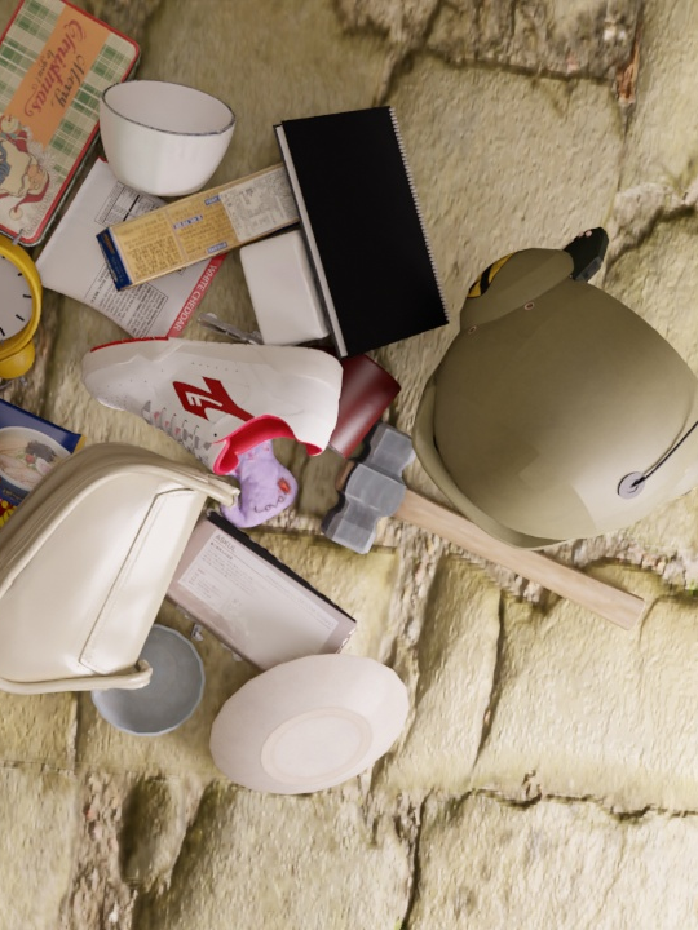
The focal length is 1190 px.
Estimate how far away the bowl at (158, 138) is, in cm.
102.1
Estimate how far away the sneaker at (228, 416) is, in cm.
103.4
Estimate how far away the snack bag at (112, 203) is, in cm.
107.1
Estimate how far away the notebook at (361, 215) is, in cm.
105.5
